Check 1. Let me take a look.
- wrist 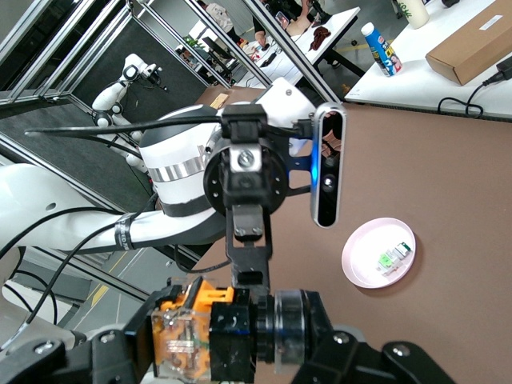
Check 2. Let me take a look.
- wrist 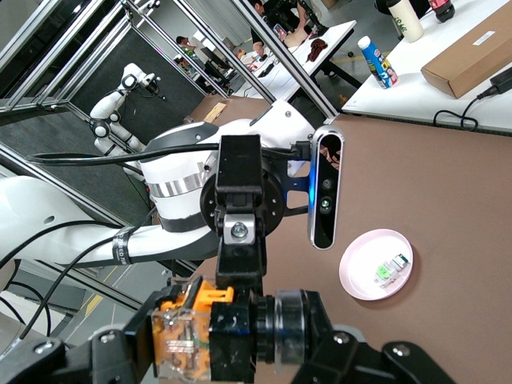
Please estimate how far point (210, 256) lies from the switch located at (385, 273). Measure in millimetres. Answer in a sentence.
In the real scene, point (210, 256) and the switch located at (385, 273) are separated by 481mm, point to point.

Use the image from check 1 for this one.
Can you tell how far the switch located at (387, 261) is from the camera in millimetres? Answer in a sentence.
The distance from the camera to the switch located at (387, 261) is 679mm.

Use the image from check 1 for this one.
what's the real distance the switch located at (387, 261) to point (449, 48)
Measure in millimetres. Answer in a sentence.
As the crow flies, the switch located at (387, 261) to point (449, 48) is 664mm.

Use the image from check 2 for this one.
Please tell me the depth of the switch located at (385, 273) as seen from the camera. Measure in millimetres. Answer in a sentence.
The scene depth at the switch located at (385, 273) is 677mm.

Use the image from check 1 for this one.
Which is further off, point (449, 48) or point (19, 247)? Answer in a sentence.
Of point (449, 48) and point (19, 247), the more remote from the camera is point (449, 48).

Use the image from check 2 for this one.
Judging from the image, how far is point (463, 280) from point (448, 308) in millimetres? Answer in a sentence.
The estimated distance from point (448, 308) to point (463, 280) is 62mm.

